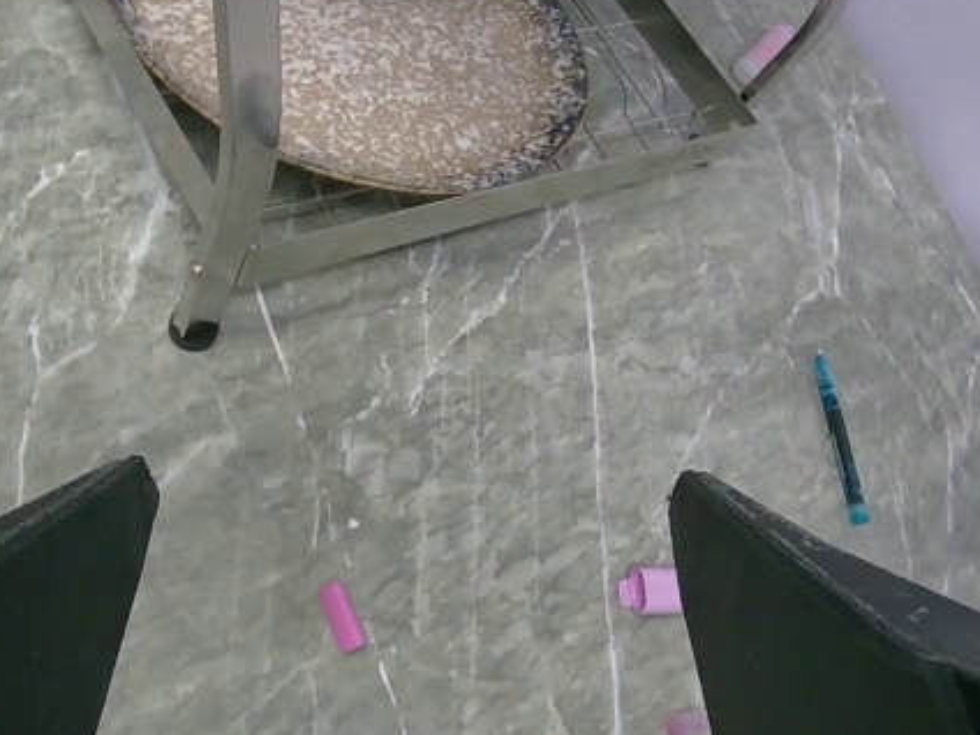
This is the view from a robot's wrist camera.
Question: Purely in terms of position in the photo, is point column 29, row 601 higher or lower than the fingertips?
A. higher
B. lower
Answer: B

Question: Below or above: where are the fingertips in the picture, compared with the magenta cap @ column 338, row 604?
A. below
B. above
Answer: B

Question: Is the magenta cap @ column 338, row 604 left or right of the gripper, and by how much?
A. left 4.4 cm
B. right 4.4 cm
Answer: A

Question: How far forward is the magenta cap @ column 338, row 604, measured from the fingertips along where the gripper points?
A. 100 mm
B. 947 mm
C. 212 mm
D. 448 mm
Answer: A

